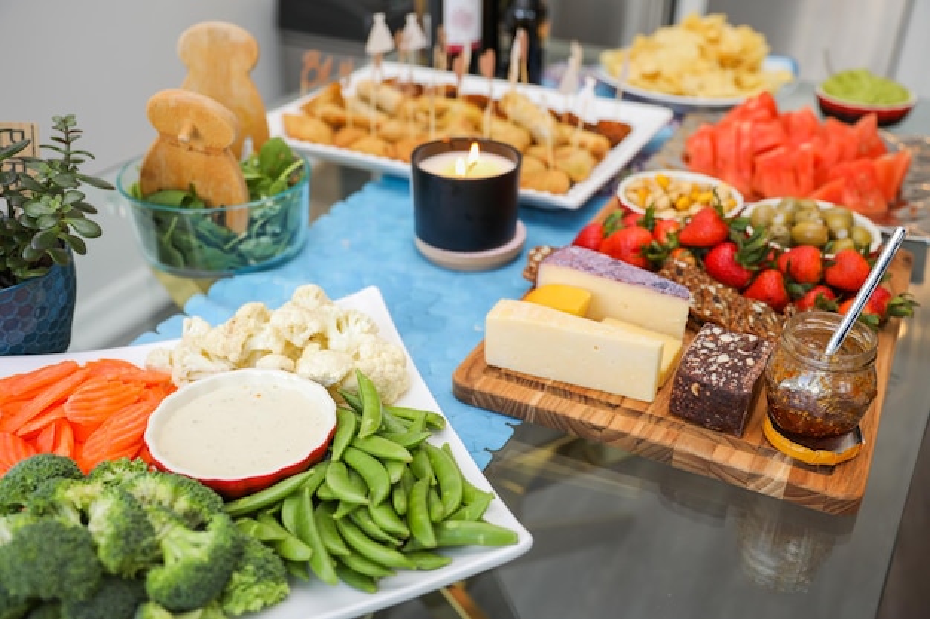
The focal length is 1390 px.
Q1. Give me the range from the camera to the bowl of potato chips at (697, 66). No need to be exact.
A1. 5 feet

Q2. Which item takes up more length in the real world, the bowl of potato chips at (697, 66) or the glass bowl of greens at (208, 227)?
A2. The bowl of potato chips

Q3. The glass bowl of greens at (208, 227) and the white rectangular platter at (476, 83): which is further from the camera?
A3. The white rectangular platter

